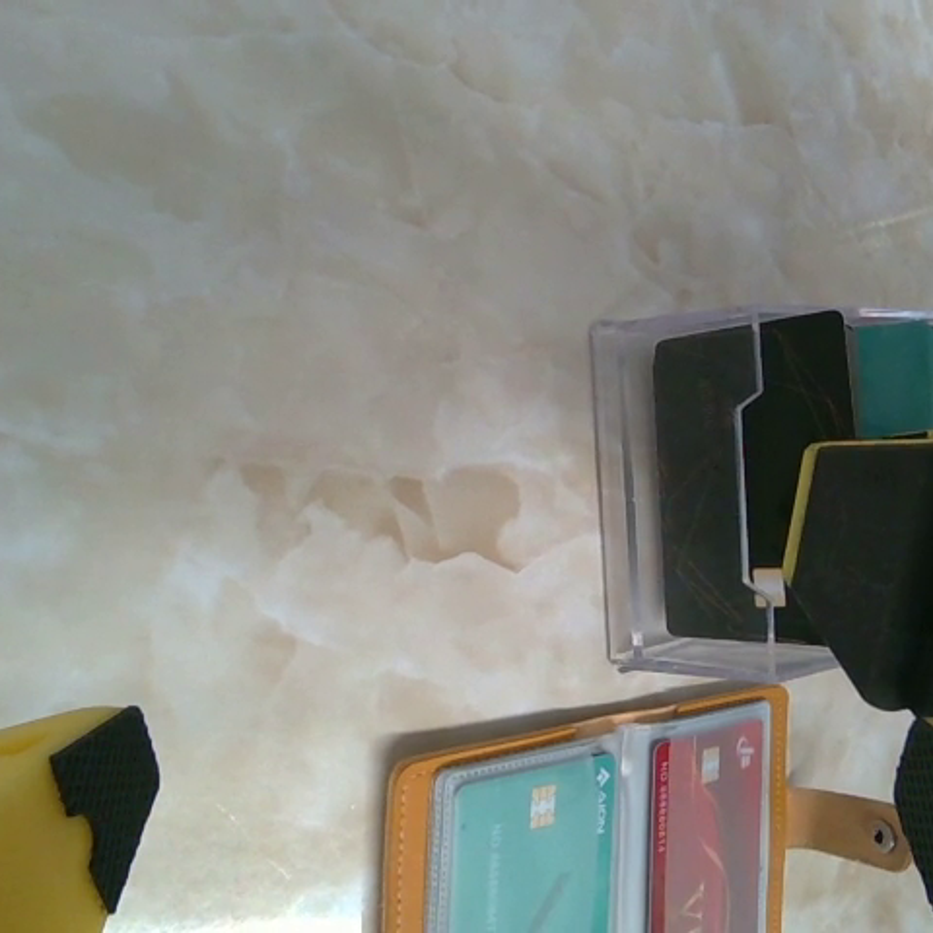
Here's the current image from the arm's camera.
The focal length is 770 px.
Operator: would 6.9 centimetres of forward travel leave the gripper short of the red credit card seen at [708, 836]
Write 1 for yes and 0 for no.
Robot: 1
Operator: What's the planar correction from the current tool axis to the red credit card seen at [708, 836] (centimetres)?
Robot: right by 5.9 centimetres, down by 13.8 centimetres
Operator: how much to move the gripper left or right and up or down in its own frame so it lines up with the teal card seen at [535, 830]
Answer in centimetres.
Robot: right by 0.3 centimetres, down by 10.1 centimetres
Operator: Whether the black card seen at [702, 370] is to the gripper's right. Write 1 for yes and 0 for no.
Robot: 1
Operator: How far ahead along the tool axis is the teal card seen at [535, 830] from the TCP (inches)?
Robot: 2.8 inches
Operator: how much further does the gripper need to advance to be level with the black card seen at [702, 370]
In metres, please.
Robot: 0.138 metres
